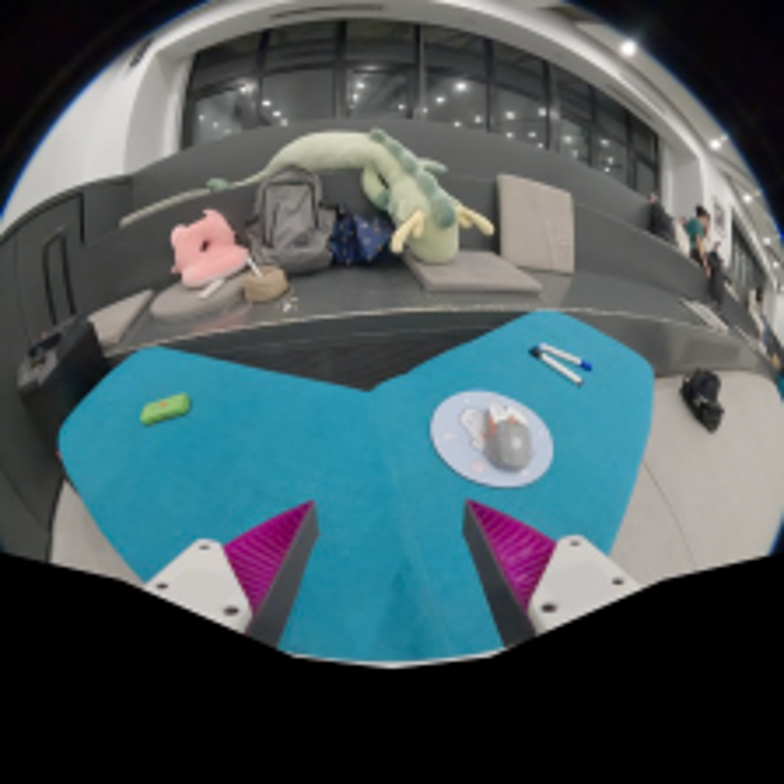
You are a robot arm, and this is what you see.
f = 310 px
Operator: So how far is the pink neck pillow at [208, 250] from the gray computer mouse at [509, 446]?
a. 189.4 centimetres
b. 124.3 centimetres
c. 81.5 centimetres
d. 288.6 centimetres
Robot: b. 124.3 centimetres
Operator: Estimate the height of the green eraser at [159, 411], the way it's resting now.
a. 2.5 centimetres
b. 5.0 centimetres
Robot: a. 2.5 centimetres
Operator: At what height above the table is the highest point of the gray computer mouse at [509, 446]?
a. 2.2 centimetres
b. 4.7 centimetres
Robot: b. 4.7 centimetres
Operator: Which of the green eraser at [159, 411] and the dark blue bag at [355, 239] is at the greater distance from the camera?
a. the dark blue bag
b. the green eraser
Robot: a. the dark blue bag
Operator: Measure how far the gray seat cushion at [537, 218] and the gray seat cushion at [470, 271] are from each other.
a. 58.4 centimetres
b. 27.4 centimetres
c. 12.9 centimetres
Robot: a. 58.4 centimetres
